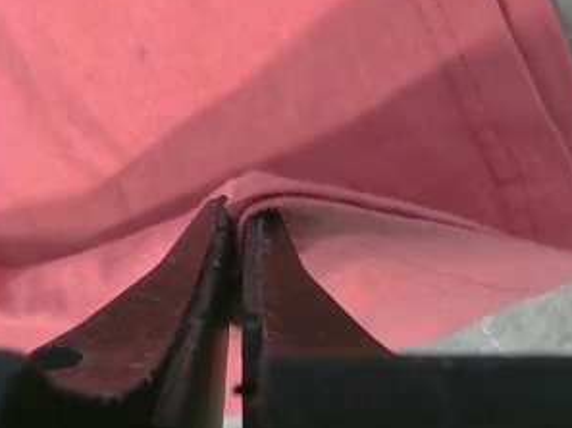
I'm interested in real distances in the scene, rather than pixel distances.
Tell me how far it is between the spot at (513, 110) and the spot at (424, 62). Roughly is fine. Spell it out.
One inch.

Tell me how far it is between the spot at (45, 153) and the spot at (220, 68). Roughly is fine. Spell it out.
Three inches.

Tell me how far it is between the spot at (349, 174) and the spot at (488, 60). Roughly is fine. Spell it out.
Two inches.

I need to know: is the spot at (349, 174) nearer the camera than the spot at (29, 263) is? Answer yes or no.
Yes.

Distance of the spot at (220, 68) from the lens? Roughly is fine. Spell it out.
Nine inches.

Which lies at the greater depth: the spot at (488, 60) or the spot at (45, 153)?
The spot at (45, 153).

